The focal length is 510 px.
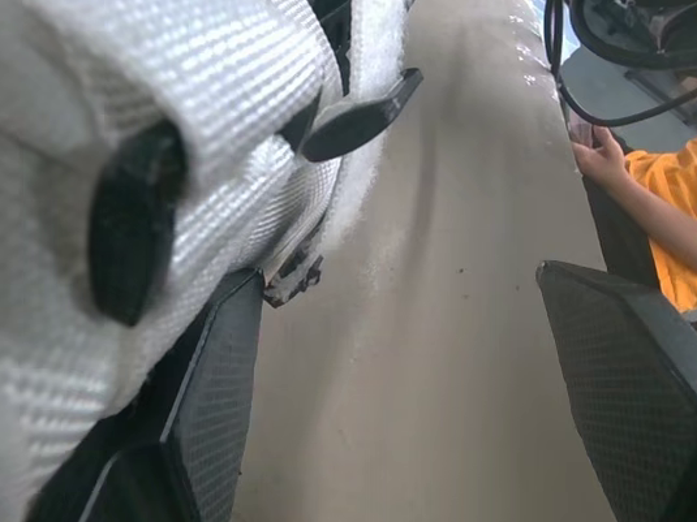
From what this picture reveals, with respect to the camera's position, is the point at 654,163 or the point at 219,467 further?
the point at 654,163

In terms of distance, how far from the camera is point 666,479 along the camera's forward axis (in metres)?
0.062

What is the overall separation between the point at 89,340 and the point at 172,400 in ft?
0.038

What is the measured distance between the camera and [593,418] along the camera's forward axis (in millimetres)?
78

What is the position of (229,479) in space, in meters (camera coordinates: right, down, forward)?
(-0.017, 0.032, 0.075)

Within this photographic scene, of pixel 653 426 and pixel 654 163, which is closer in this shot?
pixel 653 426

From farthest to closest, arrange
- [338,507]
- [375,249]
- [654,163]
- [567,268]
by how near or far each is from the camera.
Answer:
1. [654,163]
2. [375,249]
3. [338,507]
4. [567,268]

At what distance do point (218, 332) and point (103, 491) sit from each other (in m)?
0.024

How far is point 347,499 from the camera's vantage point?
13.9cm

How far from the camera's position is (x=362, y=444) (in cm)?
15.1

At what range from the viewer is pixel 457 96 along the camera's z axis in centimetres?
28.9

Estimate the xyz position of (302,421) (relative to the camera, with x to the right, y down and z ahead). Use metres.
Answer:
(-0.013, 0.045, 0.146)

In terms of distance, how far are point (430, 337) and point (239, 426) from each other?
0.117 meters

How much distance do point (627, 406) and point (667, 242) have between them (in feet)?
3.222

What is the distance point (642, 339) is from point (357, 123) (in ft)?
0.178

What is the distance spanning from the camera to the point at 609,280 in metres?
0.080

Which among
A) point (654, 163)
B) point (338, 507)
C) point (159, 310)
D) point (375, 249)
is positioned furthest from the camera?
point (654, 163)

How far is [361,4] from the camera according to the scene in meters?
0.082

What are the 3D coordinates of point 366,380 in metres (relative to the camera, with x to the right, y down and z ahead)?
(0.006, 0.038, 0.164)

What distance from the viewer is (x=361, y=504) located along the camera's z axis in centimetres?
14.0

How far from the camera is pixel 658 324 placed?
2.65 inches

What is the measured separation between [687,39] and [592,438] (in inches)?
10.22
